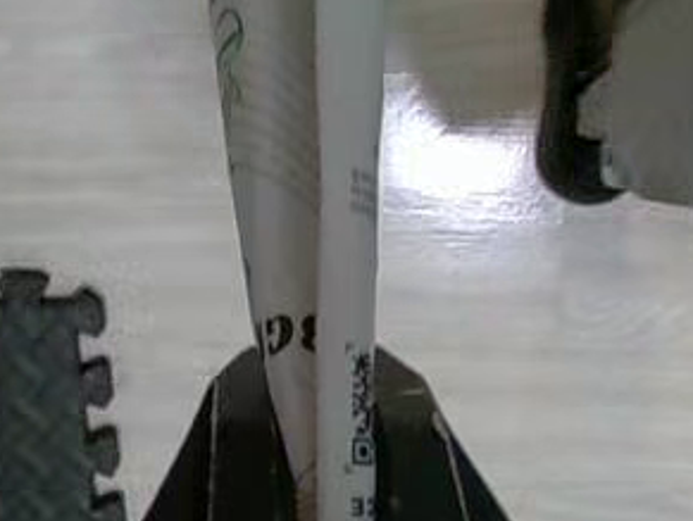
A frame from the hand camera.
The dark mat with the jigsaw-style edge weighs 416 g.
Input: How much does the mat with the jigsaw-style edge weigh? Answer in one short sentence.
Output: The mat weighs 416 g.
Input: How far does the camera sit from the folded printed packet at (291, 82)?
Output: 3.1 in
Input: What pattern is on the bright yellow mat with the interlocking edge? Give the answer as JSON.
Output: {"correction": "The mat is dark grey, not bright yellow", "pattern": "raised, woven-looking texture"}
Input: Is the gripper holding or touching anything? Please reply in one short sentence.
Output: It seems to be holding a pale, folded item with printing on it.
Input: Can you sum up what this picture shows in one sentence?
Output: A close-up looks down past dark gripper jaws and a pale printed item toward a light, shiny floor, with a dark textured mat at the left and a dark and grey object at the upper right.
